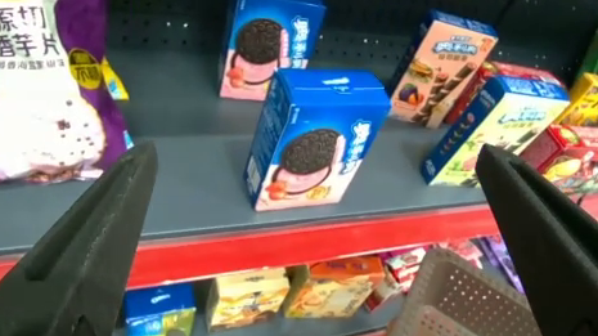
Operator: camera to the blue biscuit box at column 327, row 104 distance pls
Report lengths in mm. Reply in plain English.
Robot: I'd say 340 millimeters.
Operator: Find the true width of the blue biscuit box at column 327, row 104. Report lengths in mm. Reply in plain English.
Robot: Around 103 millimeters across.
